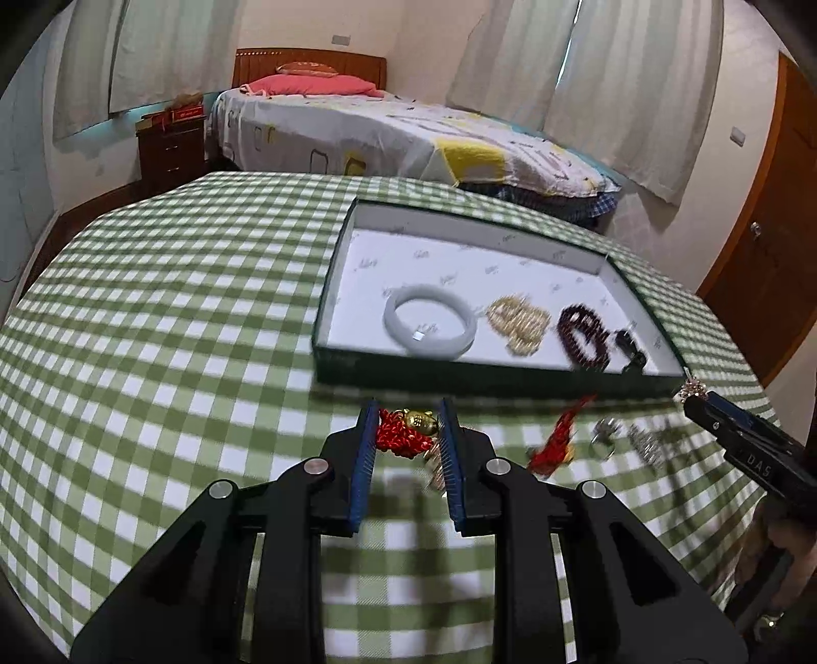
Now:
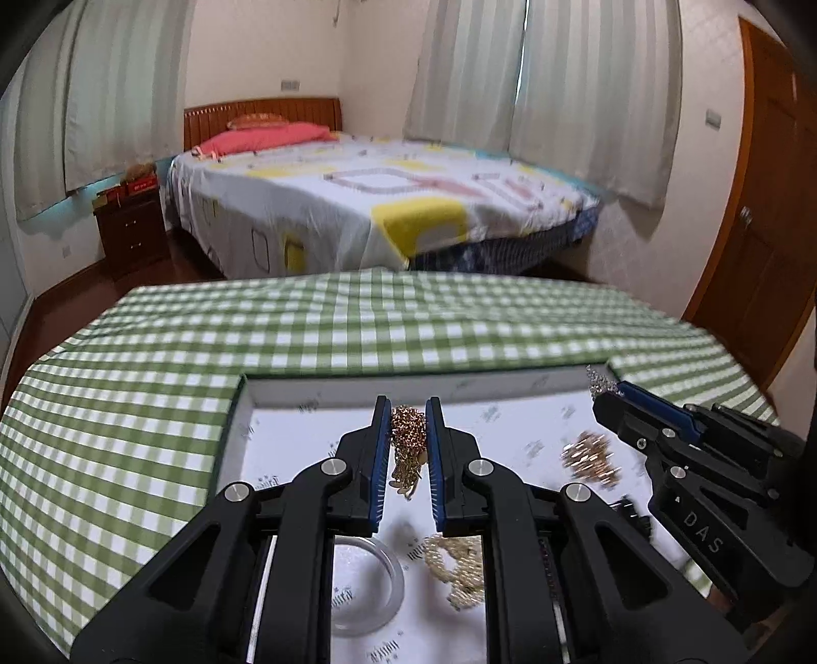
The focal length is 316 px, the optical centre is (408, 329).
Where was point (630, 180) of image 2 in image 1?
[652, 175]
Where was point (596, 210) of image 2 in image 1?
[616, 196]
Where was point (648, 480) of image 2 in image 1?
[640, 338]
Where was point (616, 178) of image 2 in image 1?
[639, 170]
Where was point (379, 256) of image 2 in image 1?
[436, 174]
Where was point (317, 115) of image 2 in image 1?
[364, 71]
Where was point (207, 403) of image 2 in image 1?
[311, 223]
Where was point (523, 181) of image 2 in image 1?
[553, 156]
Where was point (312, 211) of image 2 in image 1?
[381, 135]
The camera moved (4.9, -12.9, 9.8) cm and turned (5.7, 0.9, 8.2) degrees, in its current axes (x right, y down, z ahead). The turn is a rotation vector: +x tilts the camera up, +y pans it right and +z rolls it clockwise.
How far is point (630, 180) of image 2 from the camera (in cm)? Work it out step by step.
Match in image 1: (652, 175)
Lens distortion: too large to triangulate
Estimated depth ≈ 110.6 cm
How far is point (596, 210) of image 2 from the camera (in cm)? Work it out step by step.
Match in image 1: (616, 196)
Lens distortion: too large to triangulate
Estimated depth ≈ 130.5 cm
